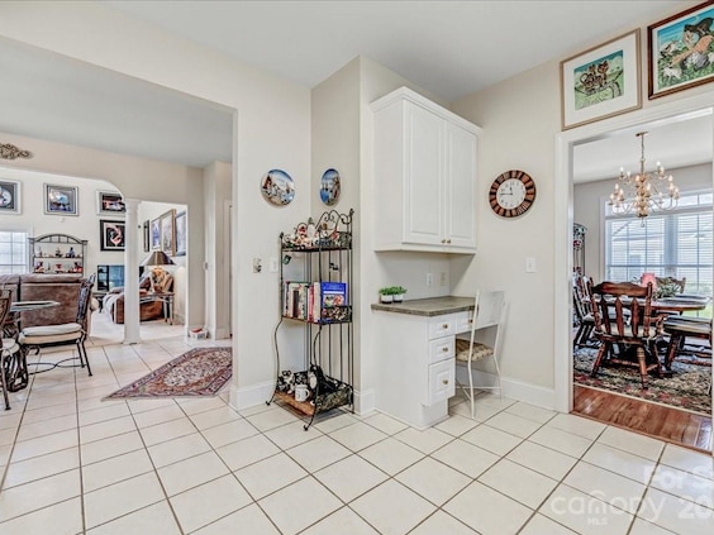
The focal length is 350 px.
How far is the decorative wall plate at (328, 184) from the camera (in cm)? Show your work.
Edge pixels: (331, 168), (329, 206)
Actual size ≈ 31.3 cm
Apparent size = √((331 - 329)² + (206 - 168)²) = 38 px
Distance = focal length · actual size / apparent size = 350 · 31.3 / 38 = 288.3 cm
